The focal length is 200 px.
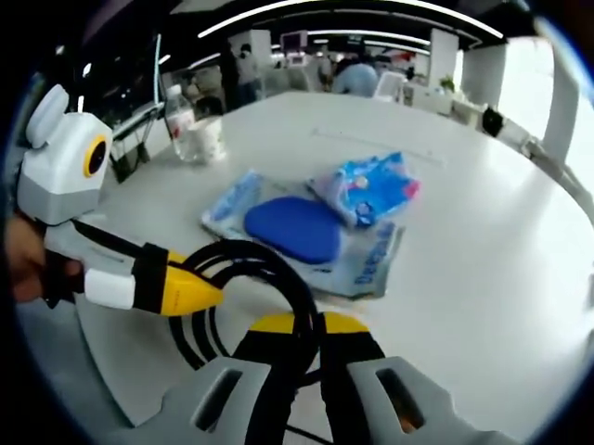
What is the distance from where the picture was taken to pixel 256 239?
0.199m

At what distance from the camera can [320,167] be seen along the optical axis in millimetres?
301

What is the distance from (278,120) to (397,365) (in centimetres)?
58.6

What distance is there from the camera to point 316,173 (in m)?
0.287

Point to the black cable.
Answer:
(268, 268)

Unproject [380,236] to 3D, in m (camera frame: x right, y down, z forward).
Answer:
(0.074, 0.011, 0.184)

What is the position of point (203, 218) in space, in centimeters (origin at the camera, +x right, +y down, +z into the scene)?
(-12.4, -0.9, 21.6)

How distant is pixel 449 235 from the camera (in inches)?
7.62

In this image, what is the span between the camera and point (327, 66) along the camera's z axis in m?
1.722

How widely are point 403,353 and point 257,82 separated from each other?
322.2 cm

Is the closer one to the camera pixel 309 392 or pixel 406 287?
pixel 309 392

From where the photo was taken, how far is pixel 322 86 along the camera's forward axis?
1.869 m

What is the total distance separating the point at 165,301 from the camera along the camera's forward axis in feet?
0.277

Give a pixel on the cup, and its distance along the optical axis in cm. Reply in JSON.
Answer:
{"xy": [206, 139], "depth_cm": 29.8}

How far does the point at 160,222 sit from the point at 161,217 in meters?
0.010

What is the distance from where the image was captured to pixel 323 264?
174mm

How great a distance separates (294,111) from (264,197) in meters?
0.466

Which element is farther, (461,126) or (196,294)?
(461,126)

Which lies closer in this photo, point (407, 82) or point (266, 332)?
point (266, 332)
